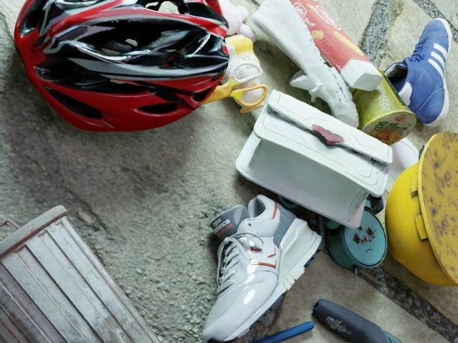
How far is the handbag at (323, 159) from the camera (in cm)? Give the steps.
Edge pixels: (252, 128), (382, 193)
Actual size across the view ≈ 20.5 cm
Size in the image = sqrt((382 - 252)^2 + (193 - 128)^2) = 145 px
Focal length ≈ 660 px
Depth = focal length * actual size / size in the image = 660 * 20.5 / 145 = 93.3 cm
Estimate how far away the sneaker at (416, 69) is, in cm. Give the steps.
Edge pixels: (433, 19), (429, 126)
Actual size across the view ≈ 20.0 cm
Size in the image = sqrt((433 - 429)^2 + (126 - 19)^2) = 107 px
Depth = focal length * actual size / size in the image = 660 * 20.0 / 107 = 123.4 cm
